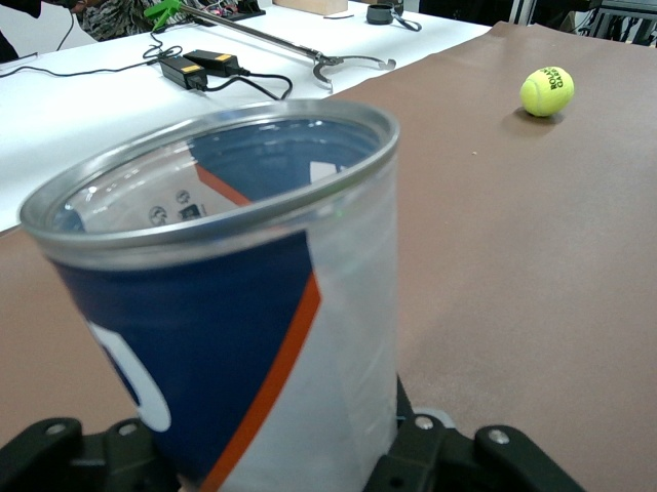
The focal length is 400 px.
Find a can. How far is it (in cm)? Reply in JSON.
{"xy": [220, 248], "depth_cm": 6.8}
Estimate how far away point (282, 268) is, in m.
0.07
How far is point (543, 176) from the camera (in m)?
0.47
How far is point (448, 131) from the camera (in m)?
0.56
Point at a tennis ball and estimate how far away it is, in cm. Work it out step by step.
Position in the image: (548, 89)
Opposite edges: (536, 70), (557, 111)
Apparent span = √((557 - 536)² + (111 - 70)²) = 46 px
True span ≈ 6.5 cm
Distance = focal length · true span / apparent span = 400 · 6.5 / 46 = 56.5 cm
